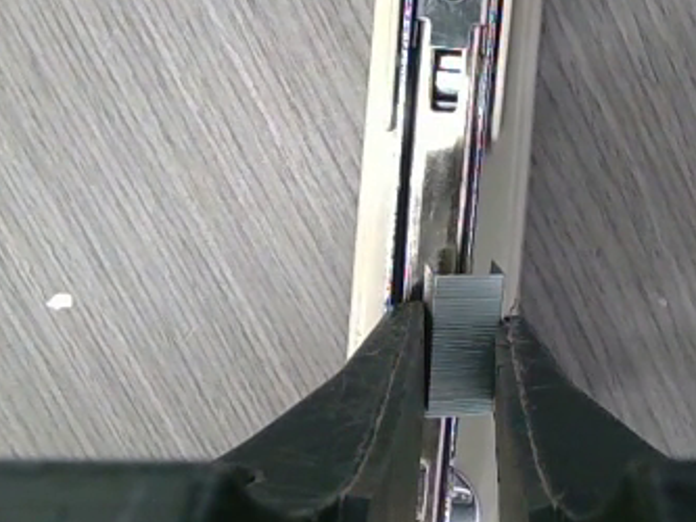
Of the point at <34, 493> and the point at <437, 74>, the one nearer the lens is the point at <34, 493>.
Of the point at <676, 36> and the point at <575, 420>, the one nearer the lens is the point at <575, 420>.
Of the point at <5, 406> and the point at <151, 3>, the one nearer the lens is the point at <151, 3>.
In camera coordinates, the point at <653, 63> has a depth of 15.8 cm.
Straight-line distance, the point at <676, 36> to the point at <575, 420>: 9.9 cm.
